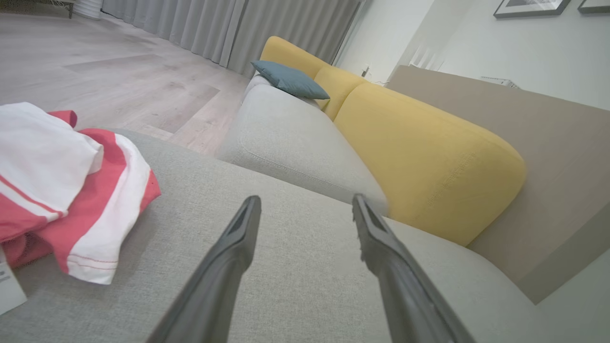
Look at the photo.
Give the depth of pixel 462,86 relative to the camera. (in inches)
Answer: About 44.1 in.
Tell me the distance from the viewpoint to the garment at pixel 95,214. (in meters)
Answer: About 0.202 m.
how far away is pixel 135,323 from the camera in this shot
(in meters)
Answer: About 0.175 m.
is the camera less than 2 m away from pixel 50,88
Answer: Yes.
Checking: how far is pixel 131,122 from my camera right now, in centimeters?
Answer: About 108.4 cm.
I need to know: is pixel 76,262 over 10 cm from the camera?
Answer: Yes.
